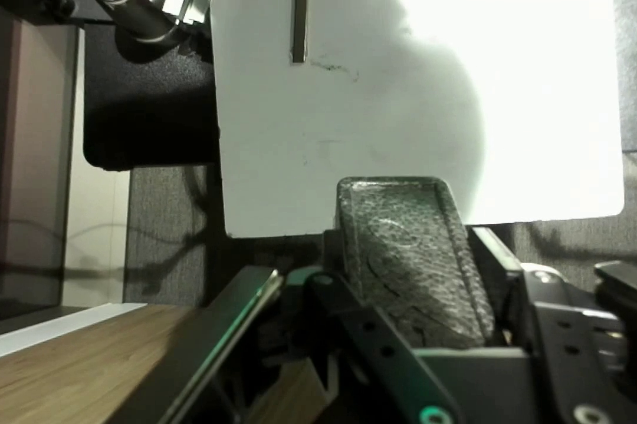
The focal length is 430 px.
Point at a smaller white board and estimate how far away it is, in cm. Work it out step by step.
Pixel: (346, 129)
Edges: (218, 119), (617, 105)
Apparent size = √((617 - 218)² + (119 - 105)²) = 399 px
Actual size ≈ 30.4 cm
Depth = focal length · actual size / apparent size = 430 · 30.4 / 399 = 32.8 cm
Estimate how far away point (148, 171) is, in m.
1.434
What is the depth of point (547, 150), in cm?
32.2
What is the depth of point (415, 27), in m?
0.333
